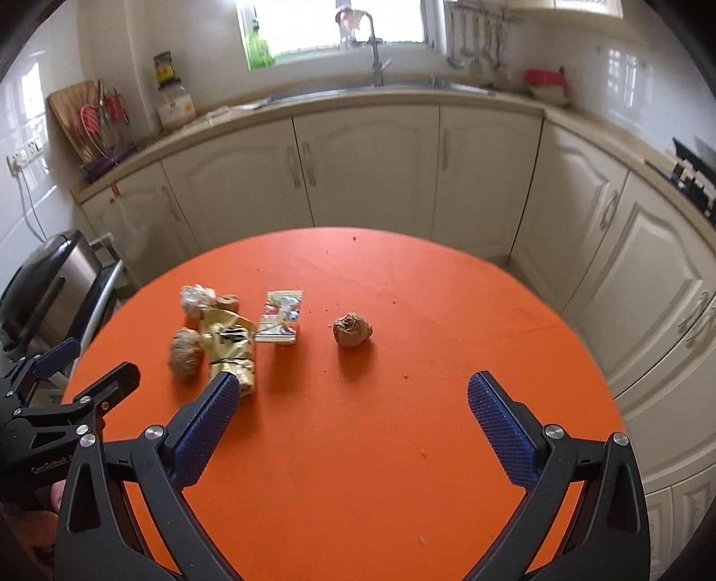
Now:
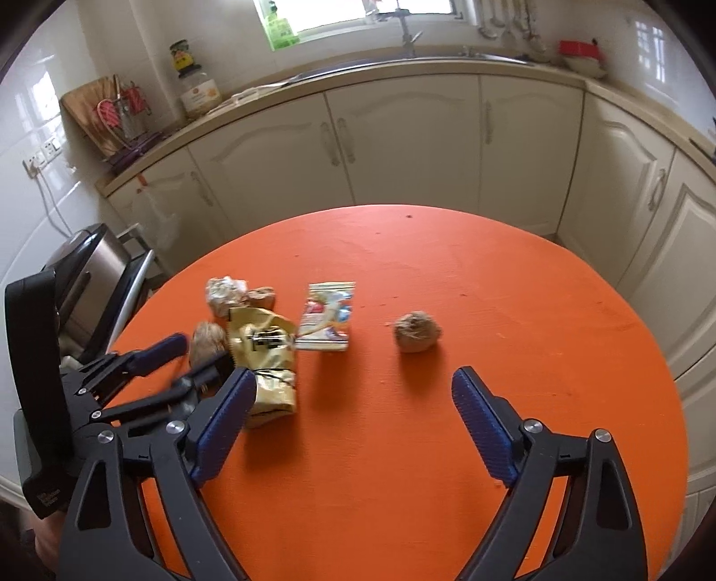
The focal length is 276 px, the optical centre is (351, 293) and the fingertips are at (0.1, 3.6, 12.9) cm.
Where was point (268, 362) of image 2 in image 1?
[233, 353]
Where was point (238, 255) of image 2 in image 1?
[206, 268]
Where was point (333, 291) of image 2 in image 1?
[286, 297]
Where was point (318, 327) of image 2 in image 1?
[273, 325]
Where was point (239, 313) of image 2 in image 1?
[209, 314]
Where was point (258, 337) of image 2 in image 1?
[225, 333]
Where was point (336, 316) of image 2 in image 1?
[288, 317]
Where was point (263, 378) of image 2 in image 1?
[229, 365]
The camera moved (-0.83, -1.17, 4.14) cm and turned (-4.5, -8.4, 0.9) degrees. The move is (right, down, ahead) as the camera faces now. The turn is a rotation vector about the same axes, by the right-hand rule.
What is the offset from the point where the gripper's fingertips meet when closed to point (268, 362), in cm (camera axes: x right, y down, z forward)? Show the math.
In image 1: (233, 353)
Lens distortion: small
Without the rotation = (233, 353) rotated by (4.5, 8.4, -0.9) degrees = (280, 330)
Parallax in y = 330 - 362 = -32 px
Pixels from centre = 330 - 293 = 37 px
Depth = (focal length * move down - pixels from centre * move ahead) / parallax = (276 * (-1.17) - 37 * 4.14) / (-32) = (-322.92 - 153.18) / (-32) = -476.1 / (-32) = 14.9 cm
Right of the camera: about -4.7 cm
Down from the camera: about 4.0 cm
Offset = (right, down, depth) - fingertips = (-4.7, 4.0, 14.9) - (0.1, 3.6, 12.9) = (-4.8, 0.4, 2.0) cm
Would the fingertips close on that exact spot? no
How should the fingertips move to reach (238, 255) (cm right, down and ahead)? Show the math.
In image 1: (206, 268)
Lens distortion: too large to triangulate
Depth: about 26.9 cm
Right of the camera: about -11.8 cm
Down from the camera: about -3.9 cm
Offset = (right, down, depth) - fingertips = (-11.8, -3.9, 26.9) - (0.1, 3.6, 12.9) = (-11.9, -7.5, 14.0) cm
Would the fingertips close on that exact spot? no
